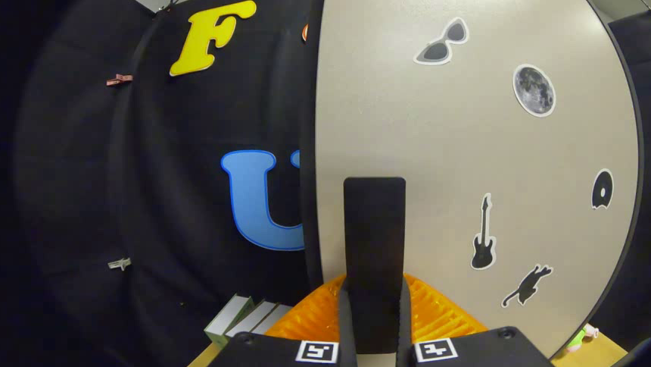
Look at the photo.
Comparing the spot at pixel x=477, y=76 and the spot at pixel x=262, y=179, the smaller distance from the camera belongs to the spot at pixel x=477, y=76.
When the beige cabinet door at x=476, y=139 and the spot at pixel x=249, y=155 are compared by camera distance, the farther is the spot at pixel x=249, y=155.
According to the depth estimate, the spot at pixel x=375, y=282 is 115 mm from the camera.
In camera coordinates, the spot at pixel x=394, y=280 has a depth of 114 mm.
